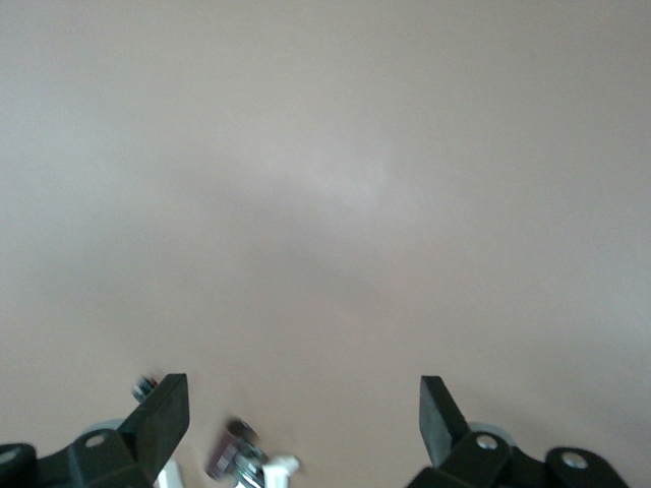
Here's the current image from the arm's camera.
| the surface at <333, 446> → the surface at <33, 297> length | 20.4in |
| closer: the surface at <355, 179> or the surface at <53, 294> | the surface at <355, 179> |
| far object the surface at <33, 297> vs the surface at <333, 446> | the surface at <33, 297> |
